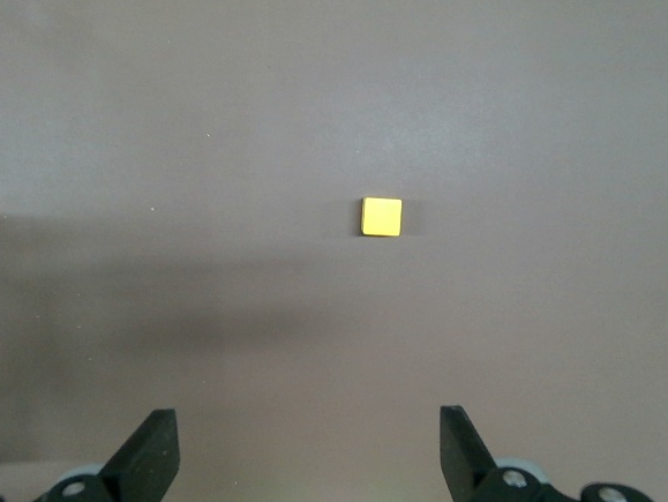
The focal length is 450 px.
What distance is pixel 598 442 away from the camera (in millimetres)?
700

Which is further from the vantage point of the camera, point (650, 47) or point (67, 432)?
point (67, 432)

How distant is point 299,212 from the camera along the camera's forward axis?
65.9cm

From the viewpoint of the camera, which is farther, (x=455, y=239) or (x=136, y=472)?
(x=455, y=239)

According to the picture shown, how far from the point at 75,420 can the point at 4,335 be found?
172 millimetres

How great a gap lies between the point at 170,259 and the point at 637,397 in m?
0.754

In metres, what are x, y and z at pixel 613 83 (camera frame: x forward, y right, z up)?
(0.624, 0.396, 0.238)

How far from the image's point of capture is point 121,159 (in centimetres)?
65.1

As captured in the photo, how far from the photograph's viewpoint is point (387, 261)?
2.187 ft

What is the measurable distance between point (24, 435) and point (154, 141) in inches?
20.28

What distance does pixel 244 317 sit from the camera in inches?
26.81

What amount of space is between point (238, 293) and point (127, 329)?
18.2 cm

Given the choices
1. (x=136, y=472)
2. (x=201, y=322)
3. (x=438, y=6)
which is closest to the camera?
(x=136, y=472)

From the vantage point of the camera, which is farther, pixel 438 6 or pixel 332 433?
pixel 332 433

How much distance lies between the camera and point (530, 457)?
2.313 feet

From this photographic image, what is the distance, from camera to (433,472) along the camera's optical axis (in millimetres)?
712

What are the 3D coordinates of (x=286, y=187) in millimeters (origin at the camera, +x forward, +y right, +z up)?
(654, -69, 93)

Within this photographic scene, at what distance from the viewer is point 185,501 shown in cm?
72.4

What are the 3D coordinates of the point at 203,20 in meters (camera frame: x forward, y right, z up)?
(0.623, -0.182, 0.323)

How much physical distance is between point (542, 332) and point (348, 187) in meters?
0.370

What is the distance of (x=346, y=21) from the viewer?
0.620m

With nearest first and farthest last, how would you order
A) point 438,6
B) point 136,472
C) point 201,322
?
point 136,472 < point 438,6 < point 201,322

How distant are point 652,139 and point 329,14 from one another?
496 mm
